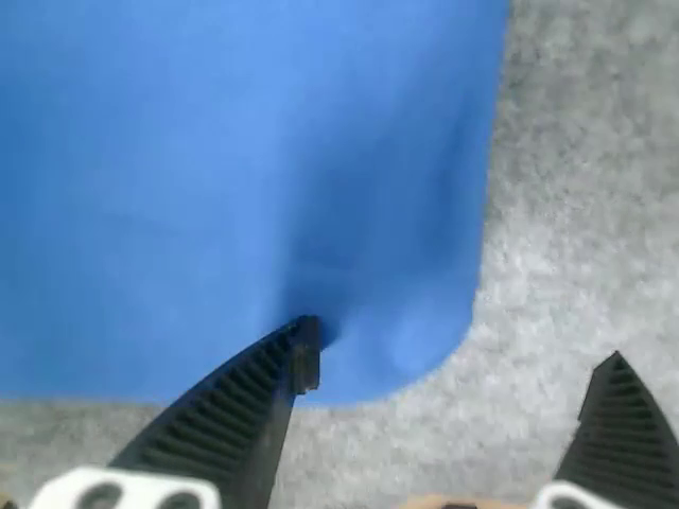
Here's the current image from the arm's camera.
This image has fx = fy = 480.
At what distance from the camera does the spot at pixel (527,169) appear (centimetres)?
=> 13.3 centimetres
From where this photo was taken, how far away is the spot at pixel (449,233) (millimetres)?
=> 141 millimetres
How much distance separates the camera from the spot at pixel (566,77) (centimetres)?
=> 12.3 centimetres
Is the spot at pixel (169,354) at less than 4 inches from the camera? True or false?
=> false
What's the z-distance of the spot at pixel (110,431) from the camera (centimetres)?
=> 17.7 centimetres
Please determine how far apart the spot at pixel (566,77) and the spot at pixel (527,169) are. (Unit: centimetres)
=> 2.5 centimetres
